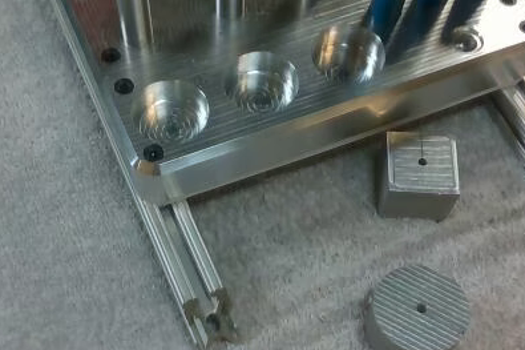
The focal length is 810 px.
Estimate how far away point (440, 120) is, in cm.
49.4
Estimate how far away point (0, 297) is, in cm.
43.6
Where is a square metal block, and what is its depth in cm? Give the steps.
Pixel: (418, 176)
Edges: (418, 132), (418, 217)
Size in pixels = 217 − 132 = 85 px
Physical size ≈ 4.8 cm
Distance from the camera = focal length × physical size ÷ size in pixels = 810 × 4.8 ÷ 85 = 45.7 cm
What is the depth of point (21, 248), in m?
0.450
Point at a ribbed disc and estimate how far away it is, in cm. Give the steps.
Pixel: (418, 316)
Edges: (366, 294), (460, 341)
Size in pixels = √((460 − 366)² + (341 − 294)²) = 105 px
Physical size ≈ 5.1 cm
Distance from the camera = focal length × physical size ÷ size in pixels = 810 × 5.1 ÷ 105 = 39.3 cm
